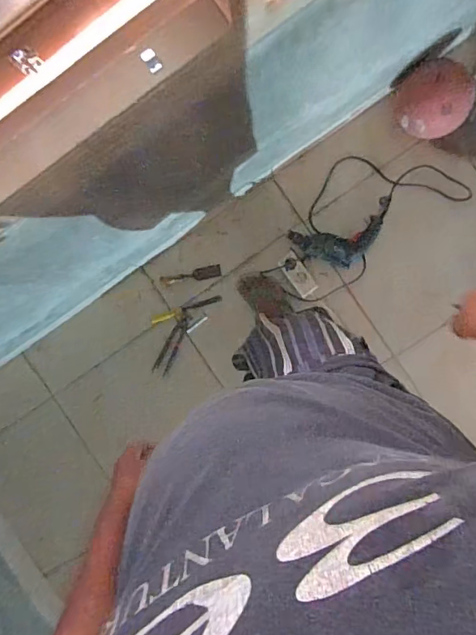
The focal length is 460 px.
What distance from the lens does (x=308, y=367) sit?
58.5 cm

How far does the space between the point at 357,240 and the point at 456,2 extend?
0.613 m

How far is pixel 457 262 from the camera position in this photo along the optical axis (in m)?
1.369

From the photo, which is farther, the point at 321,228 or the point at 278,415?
the point at 321,228

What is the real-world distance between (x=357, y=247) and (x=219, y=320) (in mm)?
482

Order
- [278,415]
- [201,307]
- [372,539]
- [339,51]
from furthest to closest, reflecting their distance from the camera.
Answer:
[201,307]
[339,51]
[278,415]
[372,539]

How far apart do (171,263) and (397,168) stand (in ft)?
2.462

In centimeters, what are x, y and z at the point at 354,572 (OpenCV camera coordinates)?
(5.6, 12.2, 21.9)

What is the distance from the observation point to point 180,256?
58.68 inches

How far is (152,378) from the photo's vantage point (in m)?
1.527

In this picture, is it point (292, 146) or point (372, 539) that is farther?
point (292, 146)

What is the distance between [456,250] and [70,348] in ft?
4.146

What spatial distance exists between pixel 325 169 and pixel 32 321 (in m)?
0.959

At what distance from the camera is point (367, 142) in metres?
1.346

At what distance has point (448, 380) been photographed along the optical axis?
4.446 ft

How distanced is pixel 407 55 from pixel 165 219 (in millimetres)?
738

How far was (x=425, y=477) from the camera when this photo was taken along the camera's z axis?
0.256 metres

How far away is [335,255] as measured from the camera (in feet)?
4.625

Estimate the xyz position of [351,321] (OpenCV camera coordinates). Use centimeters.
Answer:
(35.2, 1.4, 141.6)

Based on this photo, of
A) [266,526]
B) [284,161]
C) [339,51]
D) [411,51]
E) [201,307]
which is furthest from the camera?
[201,307]

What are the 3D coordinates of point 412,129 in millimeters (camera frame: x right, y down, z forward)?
(490, -528, 1285)

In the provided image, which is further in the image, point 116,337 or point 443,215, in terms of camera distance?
point 116,337

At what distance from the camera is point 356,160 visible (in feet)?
4.481
